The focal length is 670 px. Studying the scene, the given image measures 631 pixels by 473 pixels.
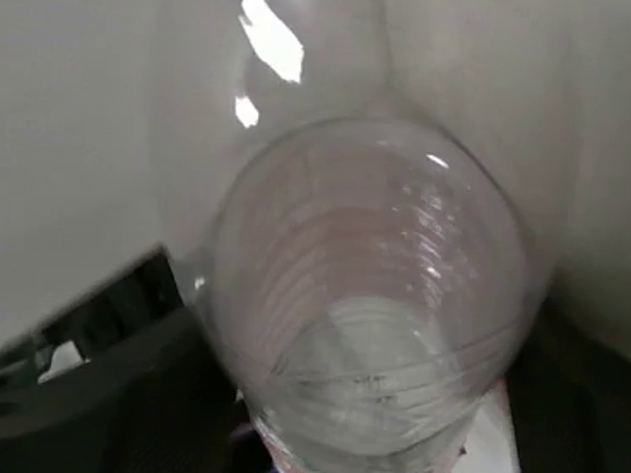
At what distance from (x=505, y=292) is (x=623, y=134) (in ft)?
0.12

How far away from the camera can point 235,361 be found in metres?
0.11

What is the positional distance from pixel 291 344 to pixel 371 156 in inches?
1.29

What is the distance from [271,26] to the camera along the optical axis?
12.1 centimetres

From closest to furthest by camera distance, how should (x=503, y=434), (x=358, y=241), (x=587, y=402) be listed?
(x=587, y=402) → (x=358, y=241) → (x=503, y=434)

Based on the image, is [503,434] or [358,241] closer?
[358,241]

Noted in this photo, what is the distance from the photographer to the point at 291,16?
0.389 ft

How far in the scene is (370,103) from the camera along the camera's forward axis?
11.6 centimetres

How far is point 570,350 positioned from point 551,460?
0.053ft

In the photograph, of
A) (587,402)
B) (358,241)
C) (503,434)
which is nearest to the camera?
(587,402)

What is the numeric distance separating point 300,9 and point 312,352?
0.06m

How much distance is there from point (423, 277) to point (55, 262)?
79 mm

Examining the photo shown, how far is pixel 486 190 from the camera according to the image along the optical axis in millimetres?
111

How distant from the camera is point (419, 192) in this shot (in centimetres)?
10.8

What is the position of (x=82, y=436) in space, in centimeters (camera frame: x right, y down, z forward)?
(-2.4, 2.0, 7.3)

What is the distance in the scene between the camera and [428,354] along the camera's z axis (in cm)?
10.5

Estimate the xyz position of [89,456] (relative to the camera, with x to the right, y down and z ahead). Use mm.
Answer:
(-23, 23, 74)

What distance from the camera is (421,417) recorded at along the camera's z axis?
0.11 meters

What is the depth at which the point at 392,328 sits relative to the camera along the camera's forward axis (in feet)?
0.34

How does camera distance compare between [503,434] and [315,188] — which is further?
[503,434]

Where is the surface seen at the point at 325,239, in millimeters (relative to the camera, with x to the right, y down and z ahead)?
(2, 0, 108)

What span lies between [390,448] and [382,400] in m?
0.01
